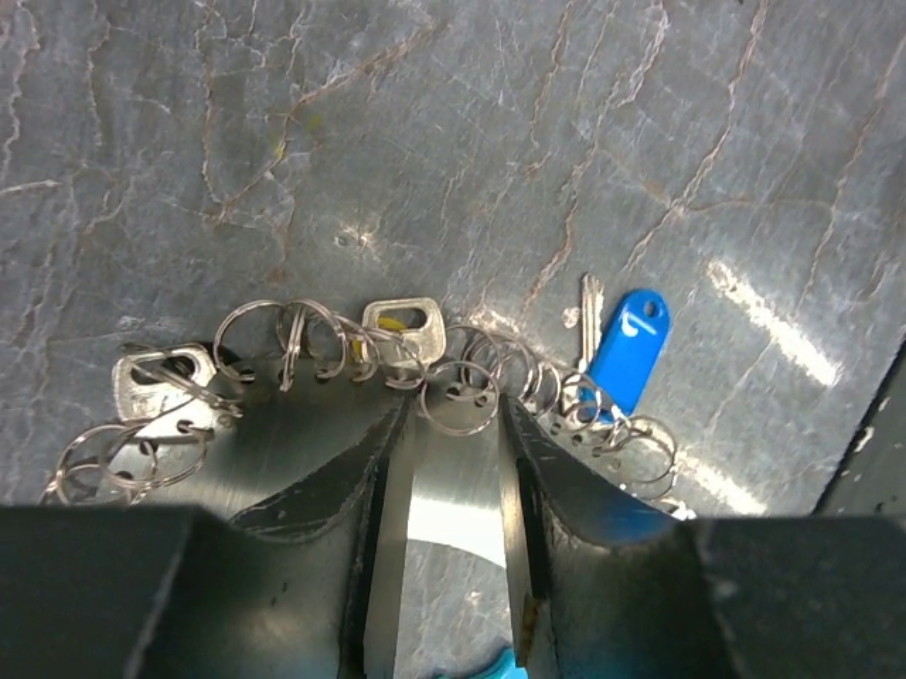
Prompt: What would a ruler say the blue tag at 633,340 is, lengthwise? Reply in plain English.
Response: Maybe 3.9 cm.

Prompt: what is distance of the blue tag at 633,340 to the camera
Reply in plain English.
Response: Approximately 18.9 cm.

